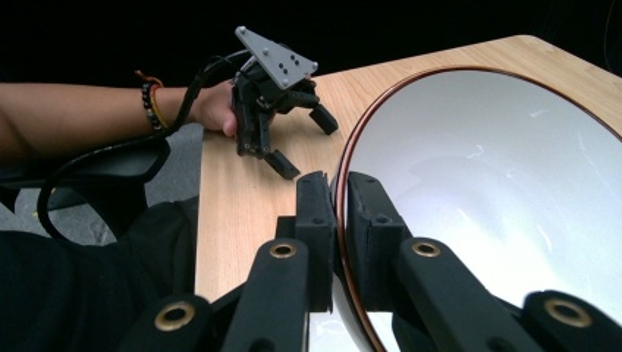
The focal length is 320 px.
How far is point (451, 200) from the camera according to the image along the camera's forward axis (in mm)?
167

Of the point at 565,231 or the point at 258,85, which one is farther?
the point at 258,85

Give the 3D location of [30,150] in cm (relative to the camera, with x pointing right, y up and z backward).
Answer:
(-35.7, 3.2, -40.3)

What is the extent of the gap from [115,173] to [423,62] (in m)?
0.508

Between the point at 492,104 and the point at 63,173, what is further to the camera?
the point at 63,173

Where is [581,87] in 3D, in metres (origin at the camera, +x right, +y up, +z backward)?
(0.383, 0.125, -0.447)

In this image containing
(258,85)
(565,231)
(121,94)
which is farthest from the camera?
(121,94)

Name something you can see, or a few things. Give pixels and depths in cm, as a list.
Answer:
- bowl (499, 191): 16.5 cm

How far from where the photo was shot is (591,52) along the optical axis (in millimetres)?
1283

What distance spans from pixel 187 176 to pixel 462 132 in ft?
4.443

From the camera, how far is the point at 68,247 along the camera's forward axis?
0.308 metres

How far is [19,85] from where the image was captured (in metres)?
0.395

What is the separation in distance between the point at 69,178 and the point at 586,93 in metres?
0.712

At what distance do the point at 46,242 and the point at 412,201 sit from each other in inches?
12.99

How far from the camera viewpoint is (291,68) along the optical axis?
330 millimetres

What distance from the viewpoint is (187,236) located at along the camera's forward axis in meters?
0.385

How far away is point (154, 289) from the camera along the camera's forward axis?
31.2cm

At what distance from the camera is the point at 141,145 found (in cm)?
44.1
